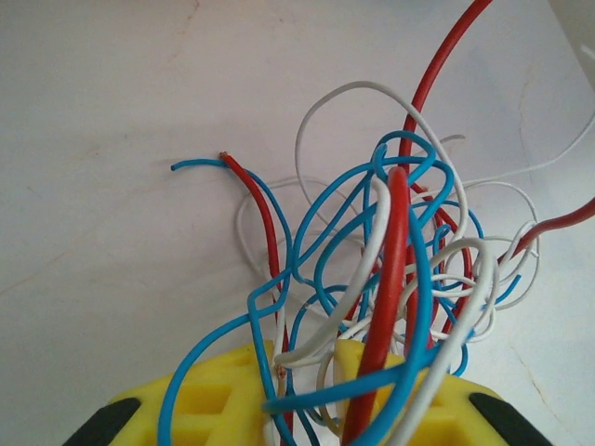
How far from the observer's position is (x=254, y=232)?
5.21 inches

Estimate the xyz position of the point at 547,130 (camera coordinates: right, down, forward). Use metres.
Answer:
(0.232, -0.086, 0.337)

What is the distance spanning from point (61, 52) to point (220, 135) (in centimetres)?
5.5

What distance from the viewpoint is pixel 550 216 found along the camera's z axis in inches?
11.08

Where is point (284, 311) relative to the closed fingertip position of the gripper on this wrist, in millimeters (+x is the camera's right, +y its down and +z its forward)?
(-6, -4, 33)

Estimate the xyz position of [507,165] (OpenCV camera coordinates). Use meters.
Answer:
(0.154, -0.042, 0.267)

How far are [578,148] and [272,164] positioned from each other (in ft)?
1.243

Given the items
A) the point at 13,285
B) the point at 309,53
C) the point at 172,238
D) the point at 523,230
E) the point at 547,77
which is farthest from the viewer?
the point at 547,77

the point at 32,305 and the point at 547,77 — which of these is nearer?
the point at 32,305

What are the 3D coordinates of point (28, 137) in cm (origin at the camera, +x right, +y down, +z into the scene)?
(-7.6, -2.4, 10.1)

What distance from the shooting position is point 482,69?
0.295 metres

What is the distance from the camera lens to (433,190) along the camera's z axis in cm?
20.2

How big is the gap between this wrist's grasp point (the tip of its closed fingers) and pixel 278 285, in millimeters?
38

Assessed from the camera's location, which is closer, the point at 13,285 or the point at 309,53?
the point at 13,285

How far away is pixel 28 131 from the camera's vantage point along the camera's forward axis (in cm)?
10.2

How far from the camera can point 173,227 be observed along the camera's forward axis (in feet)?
0.382

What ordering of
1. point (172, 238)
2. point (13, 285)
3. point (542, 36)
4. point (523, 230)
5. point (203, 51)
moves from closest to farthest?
point (13, 285) → point (172, 238) → point (203, 51) → point (523, 230) → point (542, 36)

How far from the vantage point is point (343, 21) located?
0.205 m

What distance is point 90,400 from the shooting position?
9.1 cm

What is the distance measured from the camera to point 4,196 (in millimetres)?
94

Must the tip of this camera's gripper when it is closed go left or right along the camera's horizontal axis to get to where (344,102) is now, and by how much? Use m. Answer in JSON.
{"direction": "right", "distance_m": 0.022}

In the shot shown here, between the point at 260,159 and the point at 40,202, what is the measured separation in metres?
0.074

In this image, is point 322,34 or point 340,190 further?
point 322,34

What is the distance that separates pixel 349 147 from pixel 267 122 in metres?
0.044

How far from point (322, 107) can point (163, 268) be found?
0.106 metres

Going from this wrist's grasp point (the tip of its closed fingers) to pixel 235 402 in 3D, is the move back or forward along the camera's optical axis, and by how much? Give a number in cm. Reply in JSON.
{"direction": "back", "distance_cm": 3.0}

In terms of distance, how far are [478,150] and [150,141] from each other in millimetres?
215
